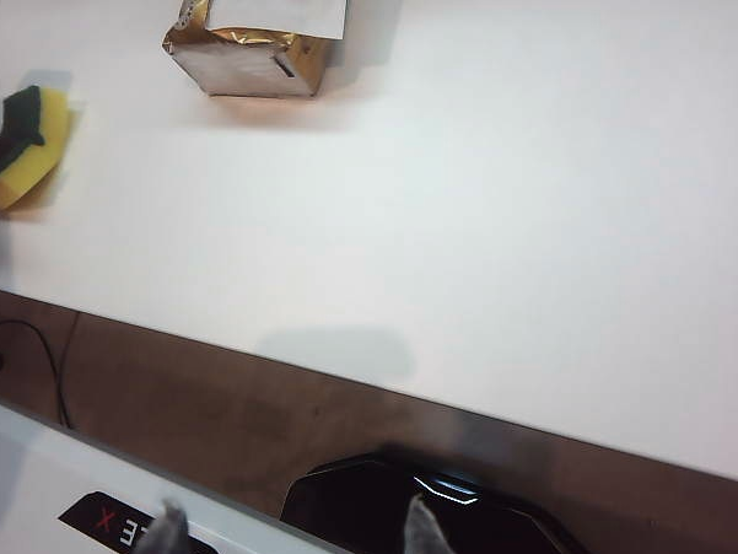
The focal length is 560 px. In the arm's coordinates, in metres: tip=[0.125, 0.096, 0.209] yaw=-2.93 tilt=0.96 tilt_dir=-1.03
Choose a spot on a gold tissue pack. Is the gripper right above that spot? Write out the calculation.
Gold tissue pack: pixel (231, 62)
Spot straight below the gripper: (598, 497)
Error right in the picture ≈ -0.148 m
Error up in the picture ≈ 0.263 m
Picture right, in the arm's axes = (cos(yaw), sin(yaw)) = (cos(-2.93), sin(-2.93)) = (-0.978, -0.210)
Picture up, in the arm's axes = (-sin(yaw), cos(yaw)) = (0.210, -0.978)
Move = error right × picture right + error up × picture up = -0.148 × (-0.978, -0.210) + 0.263 × (0.210, -0.978) = (0.200, -0.226) m
New position = tip + move = (0.125, 0.096) + (0.200, -0.226) = (0.325, -0.130) m
Length of the move = √(0.200² + (-0.226)²) = 0.302 m
Lined up (within 0.02 m)? 0.302 ≥ 0.02, so no
